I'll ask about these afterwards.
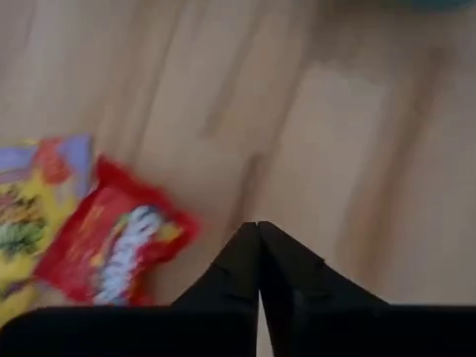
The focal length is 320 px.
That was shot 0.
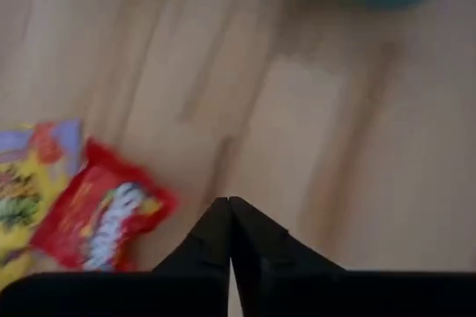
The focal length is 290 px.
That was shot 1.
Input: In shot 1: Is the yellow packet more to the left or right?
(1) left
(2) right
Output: 1
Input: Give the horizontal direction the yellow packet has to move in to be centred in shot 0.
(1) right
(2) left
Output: 1
